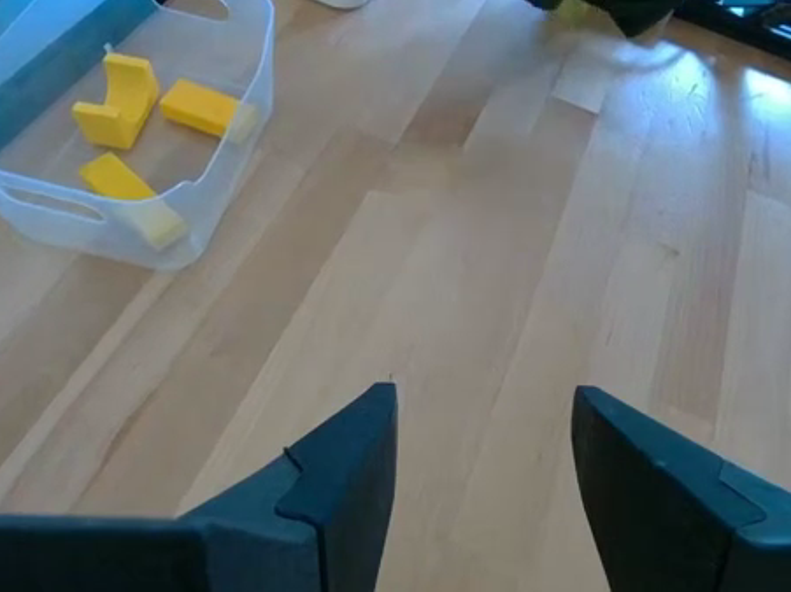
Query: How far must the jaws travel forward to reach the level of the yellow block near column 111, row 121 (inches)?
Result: 11.9 in
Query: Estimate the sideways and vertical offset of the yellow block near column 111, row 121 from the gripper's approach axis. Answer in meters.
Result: 0.229 m left, then 0.048 m up
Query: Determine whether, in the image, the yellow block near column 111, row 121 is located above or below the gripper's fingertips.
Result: above
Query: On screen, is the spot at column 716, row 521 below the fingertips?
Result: yes
